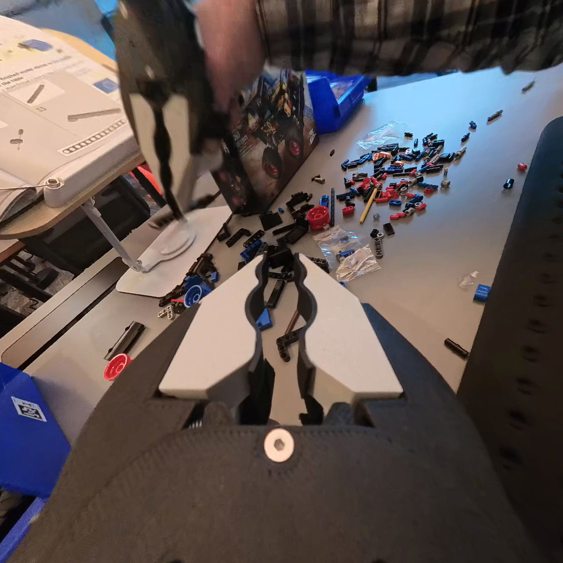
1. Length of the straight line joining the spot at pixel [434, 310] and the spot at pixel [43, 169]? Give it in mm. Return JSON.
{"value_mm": 421}
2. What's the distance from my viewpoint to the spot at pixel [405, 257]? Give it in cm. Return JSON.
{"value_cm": 25}
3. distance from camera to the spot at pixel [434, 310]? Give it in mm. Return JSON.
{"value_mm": 205}
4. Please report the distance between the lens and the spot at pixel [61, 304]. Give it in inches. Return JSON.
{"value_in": 19}
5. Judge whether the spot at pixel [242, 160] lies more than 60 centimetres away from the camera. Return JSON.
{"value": false}
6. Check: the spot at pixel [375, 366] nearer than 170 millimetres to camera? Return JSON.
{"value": true}
